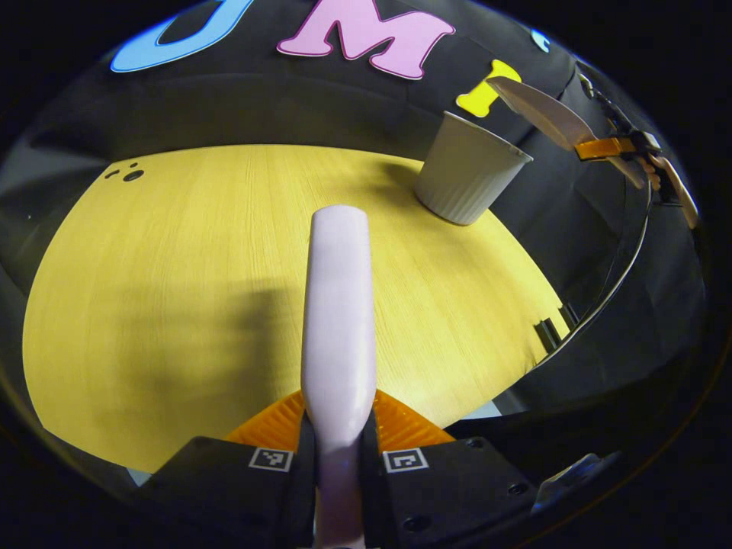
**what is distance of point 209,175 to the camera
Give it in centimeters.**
Around 37.2 centimeters.

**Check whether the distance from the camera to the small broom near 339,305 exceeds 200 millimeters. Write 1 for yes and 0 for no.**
0

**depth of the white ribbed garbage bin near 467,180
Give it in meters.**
It's 0.422 meters away.

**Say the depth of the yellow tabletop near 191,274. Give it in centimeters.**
24.7 centimeters or so.

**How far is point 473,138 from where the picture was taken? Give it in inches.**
13.8 inches or so.

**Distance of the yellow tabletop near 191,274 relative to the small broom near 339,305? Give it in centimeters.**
Best guess: 24.6 centimeters.

